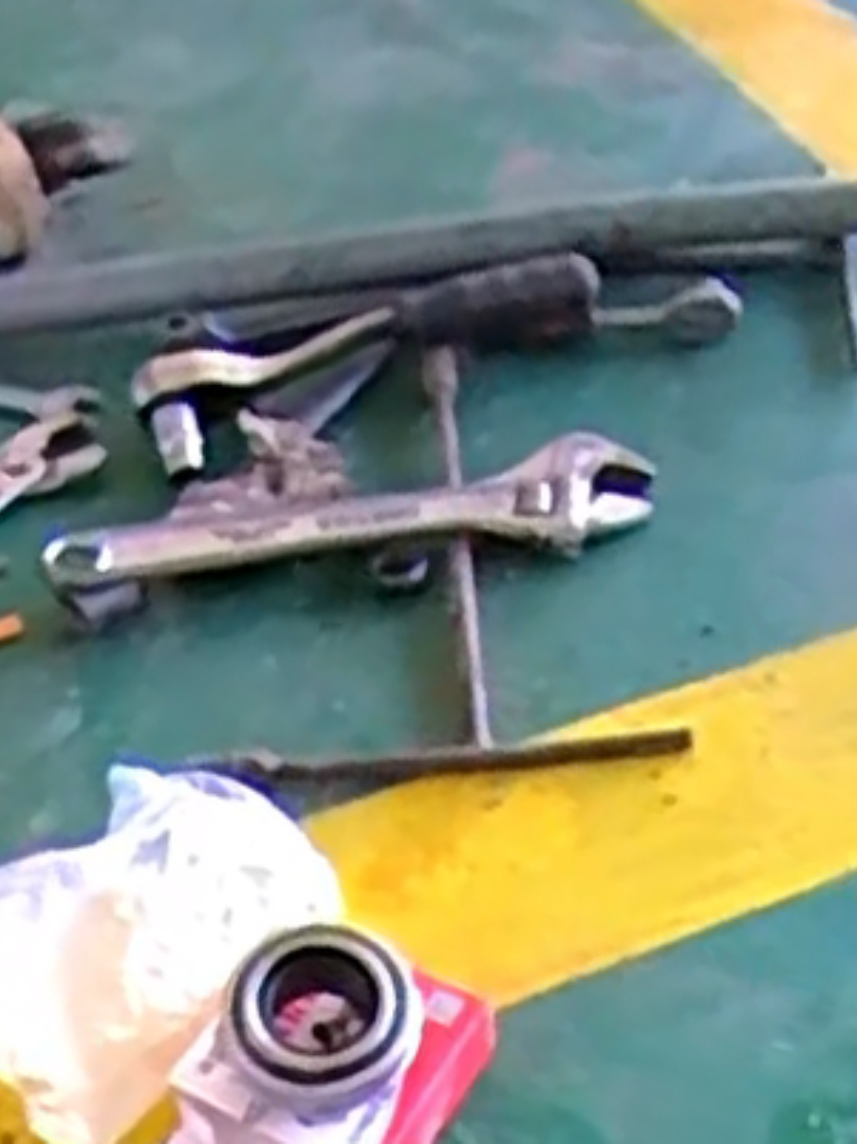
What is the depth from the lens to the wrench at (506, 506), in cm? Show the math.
Edge pixels: (57, 583), (653, 463)
Physical span across the line of sight ≈ 29.0 cm
Apparent span = √((653 - 57)² + (583 - 463)²) = 608 px
Focal length ≈ 1870 px
Depth = focal length · physical span / apparent span = 1870 · 29.0 / 608 = 89.2 cm
